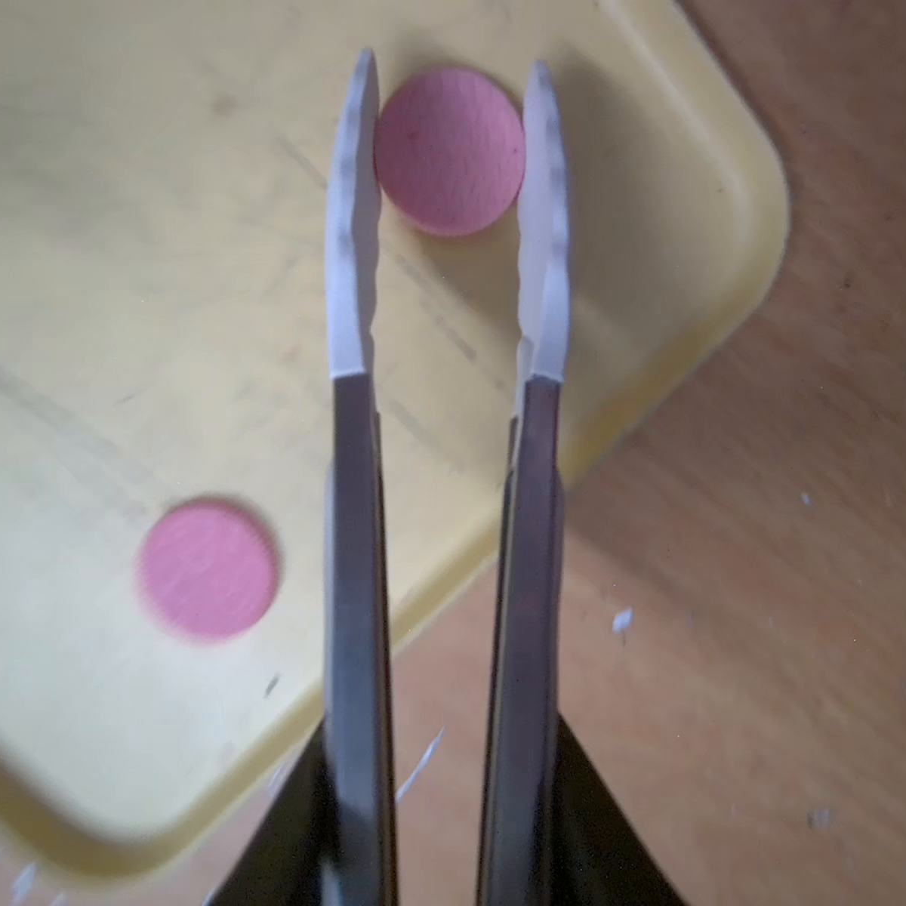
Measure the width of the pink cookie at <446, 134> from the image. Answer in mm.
44
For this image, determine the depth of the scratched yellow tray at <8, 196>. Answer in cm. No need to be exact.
15
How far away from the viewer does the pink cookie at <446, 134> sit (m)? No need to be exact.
0.14
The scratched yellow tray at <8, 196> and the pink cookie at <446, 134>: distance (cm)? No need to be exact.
13
